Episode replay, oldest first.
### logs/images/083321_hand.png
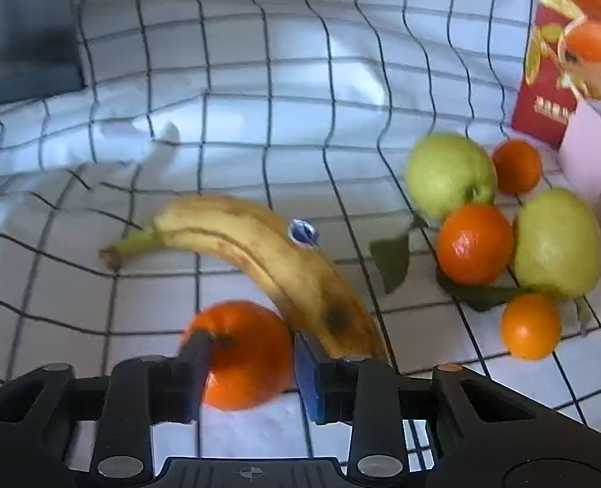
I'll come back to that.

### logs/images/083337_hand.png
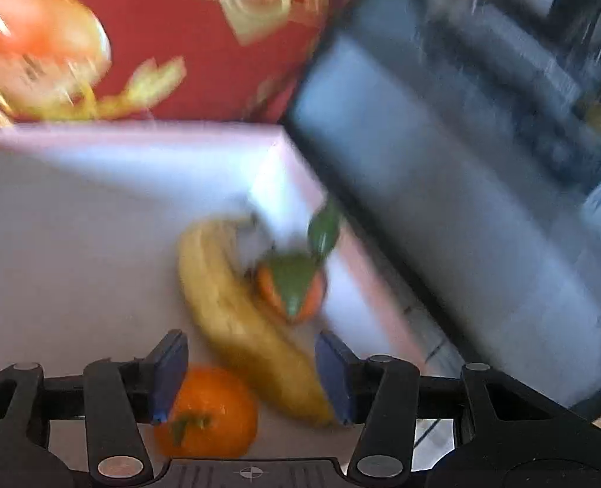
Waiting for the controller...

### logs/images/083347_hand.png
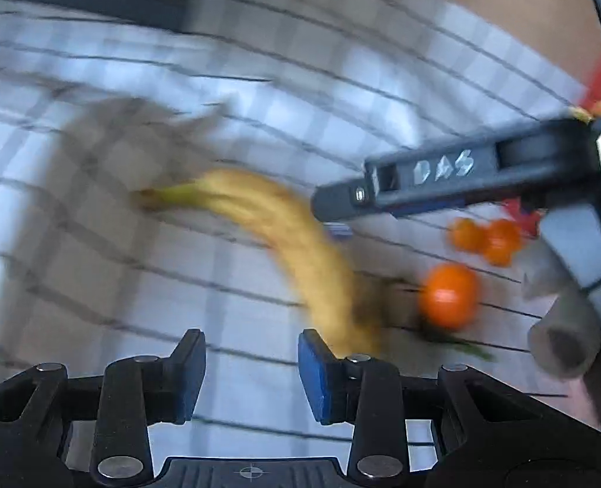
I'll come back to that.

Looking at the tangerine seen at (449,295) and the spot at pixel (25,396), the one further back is the tangerine seen at (449,295).
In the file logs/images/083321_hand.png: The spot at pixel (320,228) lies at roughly 11 inches from the camera.
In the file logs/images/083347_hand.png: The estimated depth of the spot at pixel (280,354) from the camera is 9 inches.
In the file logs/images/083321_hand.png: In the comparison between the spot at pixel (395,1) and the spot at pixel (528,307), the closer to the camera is the spot at pixel (528,307).
